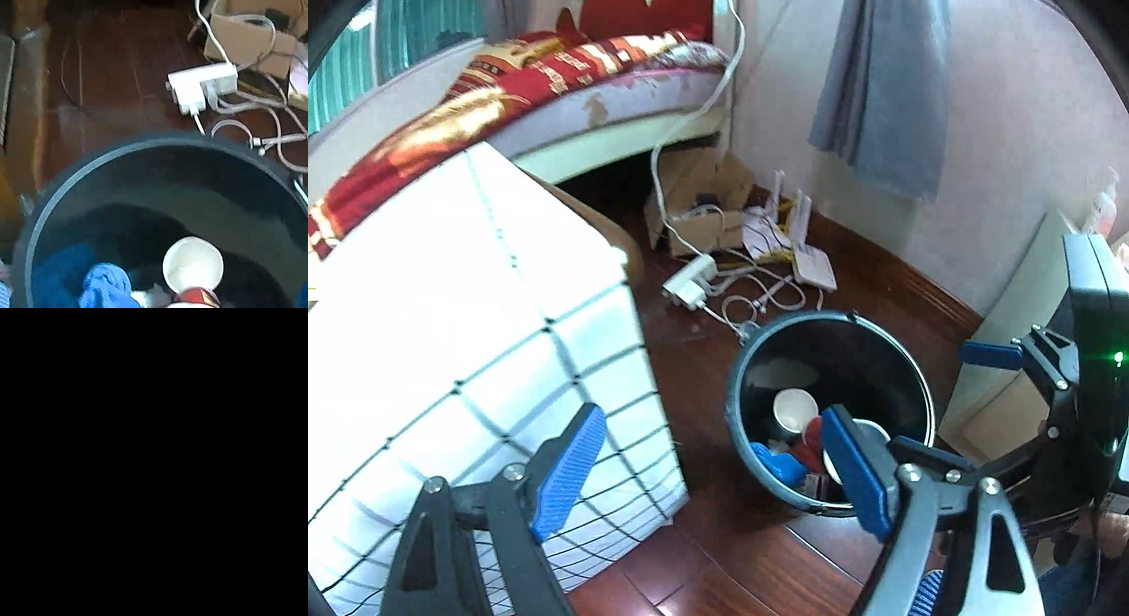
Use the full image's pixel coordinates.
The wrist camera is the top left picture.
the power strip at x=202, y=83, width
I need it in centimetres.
8.0 cm
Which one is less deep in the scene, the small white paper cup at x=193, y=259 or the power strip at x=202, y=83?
the small white paper cup
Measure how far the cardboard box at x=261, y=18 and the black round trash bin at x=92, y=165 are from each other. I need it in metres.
0.577 m
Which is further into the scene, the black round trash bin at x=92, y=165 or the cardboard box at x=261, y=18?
the cardboard box
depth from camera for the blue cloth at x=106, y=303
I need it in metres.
0.333 m
